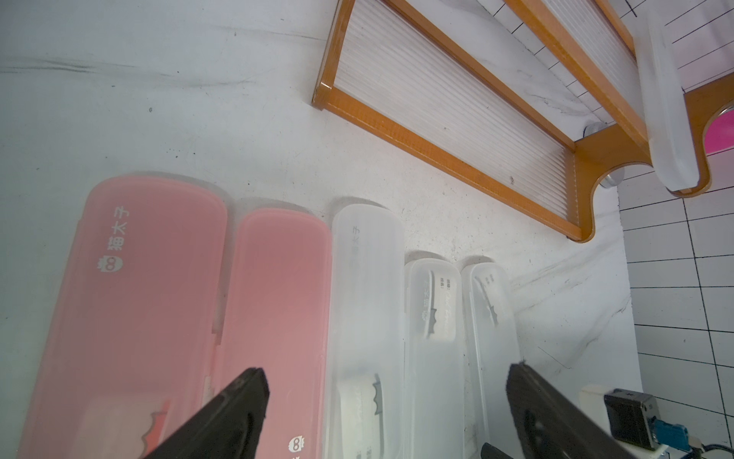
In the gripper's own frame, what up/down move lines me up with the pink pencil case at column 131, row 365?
It's 4.9 centimeters down.
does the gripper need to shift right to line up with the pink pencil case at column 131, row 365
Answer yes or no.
no
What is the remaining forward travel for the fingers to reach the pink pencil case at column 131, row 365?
Around 4.0 centimeters forward.
